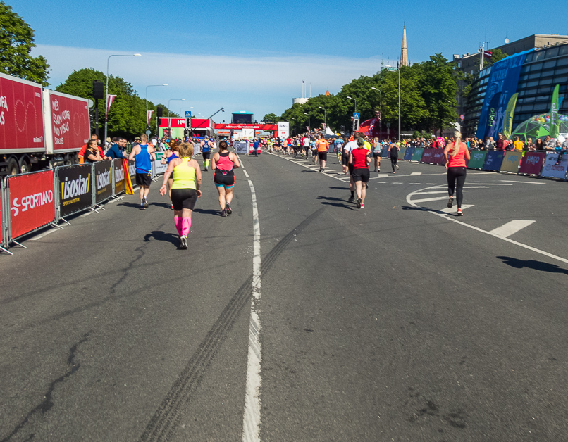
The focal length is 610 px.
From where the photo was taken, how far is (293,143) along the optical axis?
6082 centimetres

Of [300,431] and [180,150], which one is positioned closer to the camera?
[300,431]

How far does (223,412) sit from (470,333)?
2593 millimetres

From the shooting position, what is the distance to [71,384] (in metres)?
4.35

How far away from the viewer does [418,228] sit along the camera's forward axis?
1196 cm

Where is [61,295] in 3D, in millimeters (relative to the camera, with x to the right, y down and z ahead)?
(-2481, 830, 6867)

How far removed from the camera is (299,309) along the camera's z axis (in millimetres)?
6250

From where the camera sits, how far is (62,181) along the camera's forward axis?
42.1ft

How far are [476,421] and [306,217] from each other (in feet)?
32.8

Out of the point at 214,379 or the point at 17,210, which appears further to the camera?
the point at 17,210

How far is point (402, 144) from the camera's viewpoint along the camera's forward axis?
5630 cm

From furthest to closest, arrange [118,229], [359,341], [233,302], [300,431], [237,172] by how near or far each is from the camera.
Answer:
[237,172], [118,229], [233,302], [359,341], [300,431]

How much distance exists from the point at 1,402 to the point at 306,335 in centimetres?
246

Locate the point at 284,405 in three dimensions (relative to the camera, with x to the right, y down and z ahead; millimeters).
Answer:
(3, 1200, 3958)

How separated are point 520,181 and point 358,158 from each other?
1231 cm

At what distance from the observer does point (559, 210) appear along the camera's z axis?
1459cm

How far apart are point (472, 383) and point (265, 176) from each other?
81.1 ft

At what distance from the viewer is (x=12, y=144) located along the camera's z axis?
18.8 metres

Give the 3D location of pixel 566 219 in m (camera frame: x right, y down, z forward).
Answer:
(6.07, -0.02, 13.02)

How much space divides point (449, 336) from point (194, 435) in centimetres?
266

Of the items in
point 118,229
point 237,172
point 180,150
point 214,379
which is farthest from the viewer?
point 237,172

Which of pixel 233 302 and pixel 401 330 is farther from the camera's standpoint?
pixel 233 302

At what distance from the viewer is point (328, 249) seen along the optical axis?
969 cm
